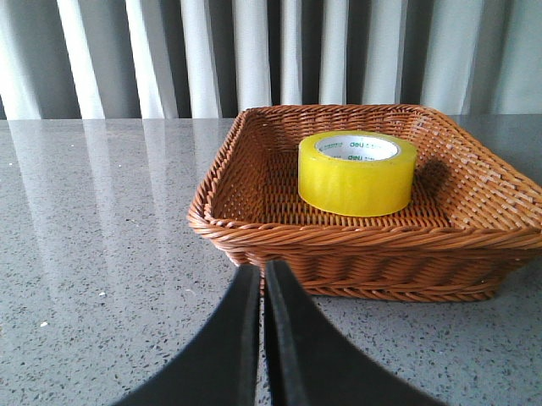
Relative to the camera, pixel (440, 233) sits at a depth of twenty-four centimetres.
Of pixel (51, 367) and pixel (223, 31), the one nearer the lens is pixel (51, 367).
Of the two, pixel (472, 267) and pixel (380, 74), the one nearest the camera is pixel (472, 267).
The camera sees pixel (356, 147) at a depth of forty-five centimetres.
